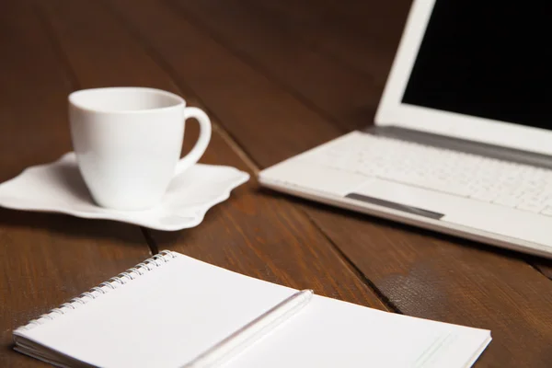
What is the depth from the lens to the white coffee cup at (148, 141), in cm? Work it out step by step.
Edge pixels: (70, 133), (211, 133)
Physical size across the line of sight ≈ 9.3 cm
Size in pixels = 211 − 70 = 141 px
Focal length ≈ 1240 px
Distance from the camera = focal length × physical size ÷ size in pixels = 1240 × 9.3 ÷ 141 = 81.8 cm
